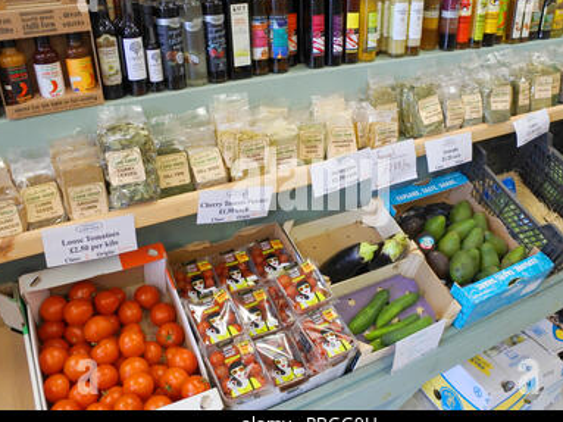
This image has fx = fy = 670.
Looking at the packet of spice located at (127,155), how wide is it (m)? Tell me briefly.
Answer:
Close to 0.09 meters.
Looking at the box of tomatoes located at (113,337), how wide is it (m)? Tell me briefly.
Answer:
Close to 0.36 meters.
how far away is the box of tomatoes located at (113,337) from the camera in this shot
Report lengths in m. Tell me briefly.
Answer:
Roughly 1.35 meters from the viewpoint.
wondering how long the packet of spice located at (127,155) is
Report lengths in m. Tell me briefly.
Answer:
Roughly 0.17 meters at its longest.
